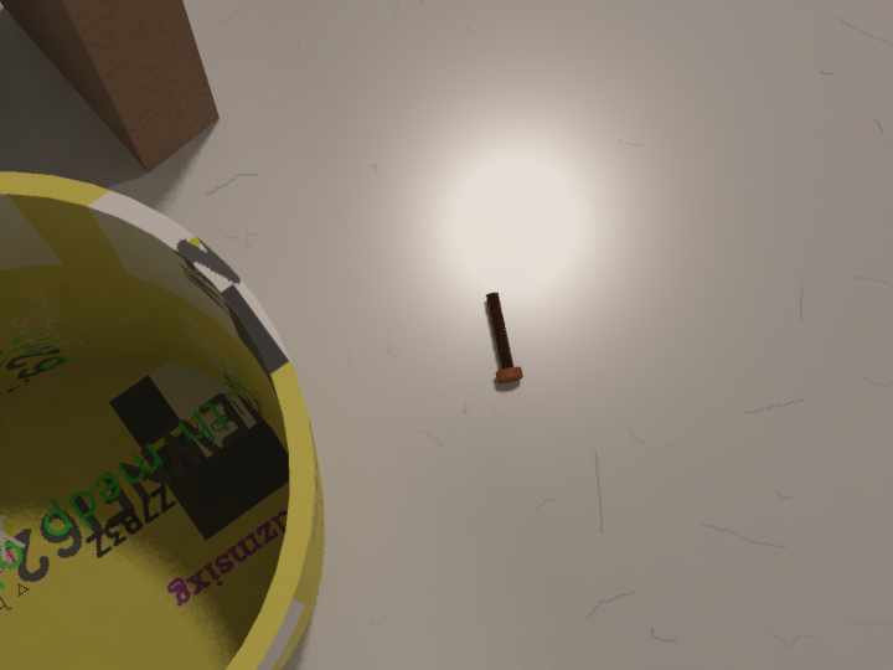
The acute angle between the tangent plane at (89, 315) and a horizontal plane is 88°.
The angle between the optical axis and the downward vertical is 13°.
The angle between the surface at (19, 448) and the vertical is 90°.
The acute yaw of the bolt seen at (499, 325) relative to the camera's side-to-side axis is 79°.
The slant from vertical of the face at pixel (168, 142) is 0°.
